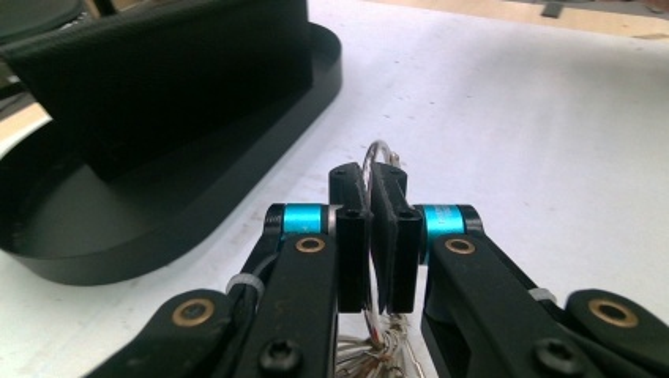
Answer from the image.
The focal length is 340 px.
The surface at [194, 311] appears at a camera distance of 0.06 m.
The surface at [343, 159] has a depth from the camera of 0.24 m.
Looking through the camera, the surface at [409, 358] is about 0.15 m away.
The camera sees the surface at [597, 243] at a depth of 0.19 m.
